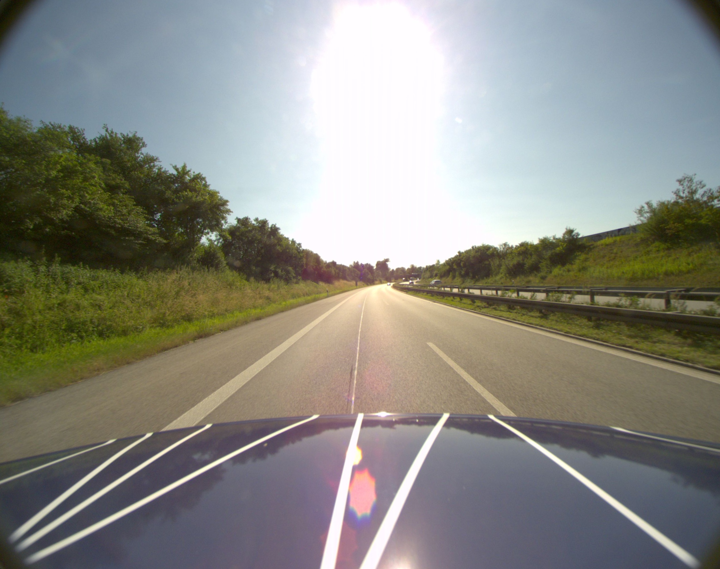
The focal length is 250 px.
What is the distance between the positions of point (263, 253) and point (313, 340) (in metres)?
30.1

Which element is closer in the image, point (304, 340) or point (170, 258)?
point (304, 340)

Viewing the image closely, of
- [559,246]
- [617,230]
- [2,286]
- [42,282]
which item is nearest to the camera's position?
[2,286]

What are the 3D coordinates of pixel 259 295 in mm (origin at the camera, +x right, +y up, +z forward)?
(-8357, -689, 20637)

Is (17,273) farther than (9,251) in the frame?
No

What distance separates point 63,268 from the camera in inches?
406

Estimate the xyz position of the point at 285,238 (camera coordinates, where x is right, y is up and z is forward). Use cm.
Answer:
(-1116, 720, 3706)

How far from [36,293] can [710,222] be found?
3923 centimetres

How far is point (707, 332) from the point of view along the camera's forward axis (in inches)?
174

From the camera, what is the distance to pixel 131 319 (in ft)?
29.6

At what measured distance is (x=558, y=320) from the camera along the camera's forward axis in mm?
8210

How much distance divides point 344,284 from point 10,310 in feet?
238

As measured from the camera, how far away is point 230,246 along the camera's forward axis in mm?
30137

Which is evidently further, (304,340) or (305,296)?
(305,296)

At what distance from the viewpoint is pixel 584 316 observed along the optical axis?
272 inches

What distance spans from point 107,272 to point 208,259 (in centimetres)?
1029

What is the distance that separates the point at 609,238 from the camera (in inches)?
1248

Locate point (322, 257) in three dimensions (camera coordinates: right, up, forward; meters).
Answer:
(-9.81, 7.41, 63.29)

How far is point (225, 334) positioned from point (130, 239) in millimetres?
9081

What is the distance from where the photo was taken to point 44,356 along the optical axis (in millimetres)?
6526

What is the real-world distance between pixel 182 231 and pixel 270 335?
21.1 m

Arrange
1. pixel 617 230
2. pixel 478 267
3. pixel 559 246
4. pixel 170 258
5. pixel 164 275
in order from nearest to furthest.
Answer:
pixel 164 275 < pixel 170 258 < pixel 617 230 < pixel 559 246 < pixel 478 267

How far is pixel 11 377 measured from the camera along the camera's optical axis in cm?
531
